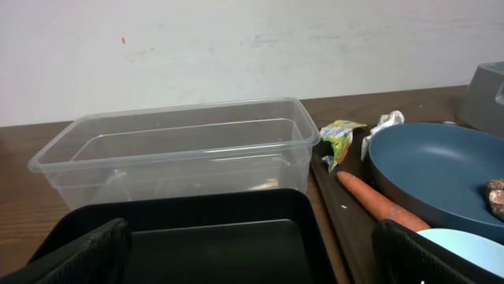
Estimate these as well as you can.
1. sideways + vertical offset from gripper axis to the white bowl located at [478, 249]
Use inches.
Right 7.5 inches / down 4.0 inches
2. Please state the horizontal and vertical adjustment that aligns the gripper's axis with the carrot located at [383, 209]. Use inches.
Right 5.7 inches / down 4.7 inches
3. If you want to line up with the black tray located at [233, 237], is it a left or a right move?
Left
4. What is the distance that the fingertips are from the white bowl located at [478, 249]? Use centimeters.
Approximately 23.0 centimeters
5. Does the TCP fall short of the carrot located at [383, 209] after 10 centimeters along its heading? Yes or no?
Yes
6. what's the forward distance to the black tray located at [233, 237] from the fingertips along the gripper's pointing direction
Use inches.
Approximately 5.5 inches
